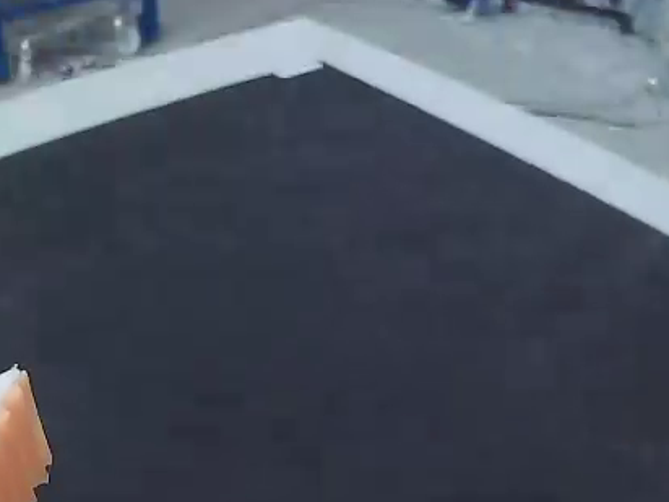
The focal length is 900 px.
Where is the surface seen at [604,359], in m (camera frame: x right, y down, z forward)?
(0.185, 0.075, 0.593)

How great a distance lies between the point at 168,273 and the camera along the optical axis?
65.6 cm

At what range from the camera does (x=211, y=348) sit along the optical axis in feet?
1.93

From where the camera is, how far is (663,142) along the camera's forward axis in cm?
274.5

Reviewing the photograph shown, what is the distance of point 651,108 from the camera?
2980 mm

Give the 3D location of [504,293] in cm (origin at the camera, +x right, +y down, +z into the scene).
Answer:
(12.5, 3.1, 65.4)

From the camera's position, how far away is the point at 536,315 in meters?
0.63

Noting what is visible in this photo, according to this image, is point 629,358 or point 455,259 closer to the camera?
point 629,358

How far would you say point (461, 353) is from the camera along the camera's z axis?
597 mm

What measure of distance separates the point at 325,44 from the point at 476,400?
61.8cm

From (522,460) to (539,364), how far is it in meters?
0.09

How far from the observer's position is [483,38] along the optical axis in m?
3.44

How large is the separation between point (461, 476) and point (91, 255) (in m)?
0.33

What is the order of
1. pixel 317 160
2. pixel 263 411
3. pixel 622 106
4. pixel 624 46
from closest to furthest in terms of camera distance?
pixel 263 411, pixel 317 160, pixel 622 106, pixel 624 46

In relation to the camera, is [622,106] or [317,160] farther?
[622,106]

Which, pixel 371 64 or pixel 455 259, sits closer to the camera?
pixel 455 259

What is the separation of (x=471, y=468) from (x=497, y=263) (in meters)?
0.22

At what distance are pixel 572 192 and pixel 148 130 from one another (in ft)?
1.32

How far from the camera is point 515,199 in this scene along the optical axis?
2.517ft

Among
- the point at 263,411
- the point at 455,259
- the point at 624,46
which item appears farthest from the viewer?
the point at 624,46

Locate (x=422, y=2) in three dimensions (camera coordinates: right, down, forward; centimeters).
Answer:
(37.8, -108.5, 378.8)

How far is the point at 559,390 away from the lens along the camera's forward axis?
0.57m

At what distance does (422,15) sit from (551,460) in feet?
10.83
